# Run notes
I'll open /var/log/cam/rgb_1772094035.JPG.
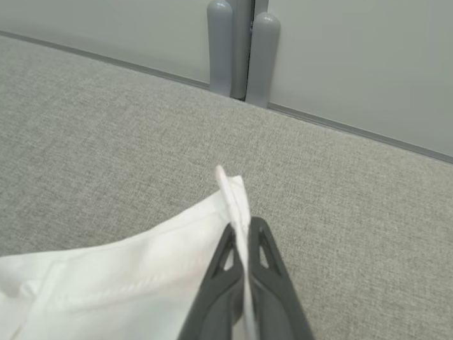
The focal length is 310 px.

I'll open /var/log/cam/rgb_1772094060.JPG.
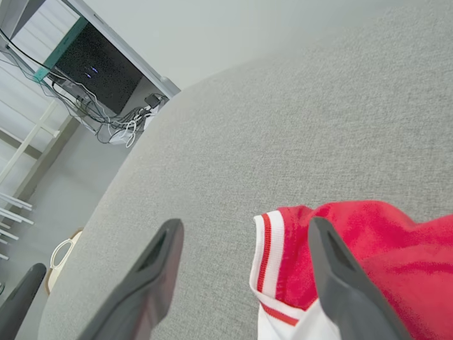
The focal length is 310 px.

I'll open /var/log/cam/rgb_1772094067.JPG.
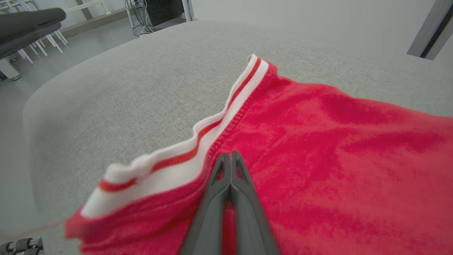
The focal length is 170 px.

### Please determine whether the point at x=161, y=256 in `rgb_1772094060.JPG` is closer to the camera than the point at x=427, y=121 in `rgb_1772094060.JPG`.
Yes

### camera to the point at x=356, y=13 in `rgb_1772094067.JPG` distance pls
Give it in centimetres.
51.6

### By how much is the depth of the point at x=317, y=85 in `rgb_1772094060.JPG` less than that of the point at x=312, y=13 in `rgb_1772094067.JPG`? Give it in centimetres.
28.5

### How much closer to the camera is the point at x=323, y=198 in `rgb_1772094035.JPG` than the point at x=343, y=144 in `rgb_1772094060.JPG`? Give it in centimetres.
8.7

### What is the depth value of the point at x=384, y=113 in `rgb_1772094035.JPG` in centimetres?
47.7

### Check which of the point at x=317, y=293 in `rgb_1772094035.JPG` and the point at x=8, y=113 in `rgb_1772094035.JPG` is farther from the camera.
point at x=8, y=113 in `rgb_1772094035.JPG`

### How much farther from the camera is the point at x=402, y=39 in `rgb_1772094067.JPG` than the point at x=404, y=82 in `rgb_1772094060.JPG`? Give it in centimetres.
22.1

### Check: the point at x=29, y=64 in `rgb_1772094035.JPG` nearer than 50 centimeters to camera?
Yes

